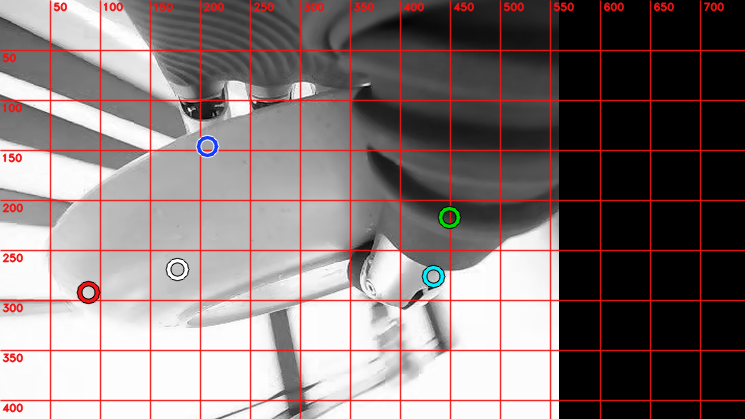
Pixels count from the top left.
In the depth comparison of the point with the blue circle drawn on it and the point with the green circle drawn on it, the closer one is the point with the green circle drawn on it.
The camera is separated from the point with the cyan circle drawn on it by 3.5 inches.
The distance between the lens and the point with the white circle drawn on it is 3.7 inches.
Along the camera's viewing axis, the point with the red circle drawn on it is 4.0 inches out.
